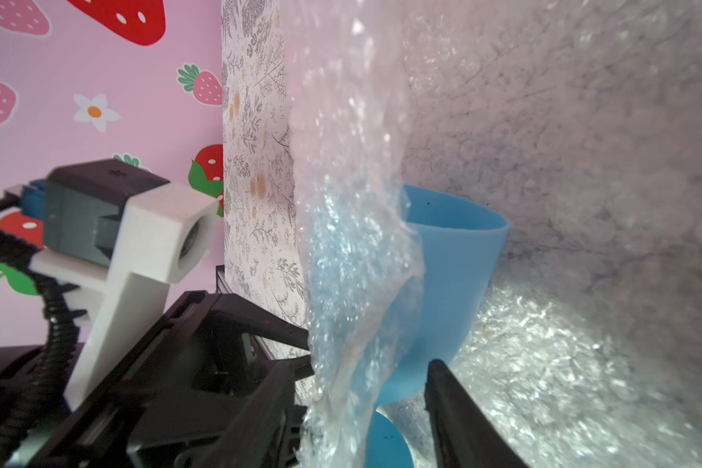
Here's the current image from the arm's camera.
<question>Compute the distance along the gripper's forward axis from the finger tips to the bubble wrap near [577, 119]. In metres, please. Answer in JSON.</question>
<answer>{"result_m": 0.052}</answer>
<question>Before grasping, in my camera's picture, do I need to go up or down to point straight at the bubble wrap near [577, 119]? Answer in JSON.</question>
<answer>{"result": "up"}</answer>
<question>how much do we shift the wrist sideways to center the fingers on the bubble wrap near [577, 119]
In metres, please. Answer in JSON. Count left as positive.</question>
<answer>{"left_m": -0.088}</answer>
